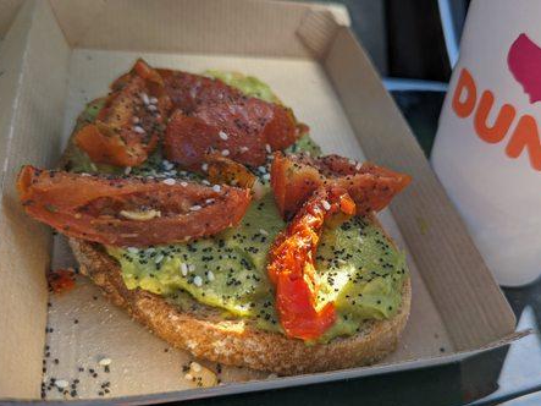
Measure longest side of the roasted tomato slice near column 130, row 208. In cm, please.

5.7 cm

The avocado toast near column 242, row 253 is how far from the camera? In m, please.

0.216 m

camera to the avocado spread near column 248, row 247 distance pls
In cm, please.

21.7 cm

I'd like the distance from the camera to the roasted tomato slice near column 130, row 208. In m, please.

0.212 m

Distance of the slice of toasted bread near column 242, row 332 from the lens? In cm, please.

21.0 cm

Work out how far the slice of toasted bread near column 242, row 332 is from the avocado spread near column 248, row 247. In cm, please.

2.2 cm

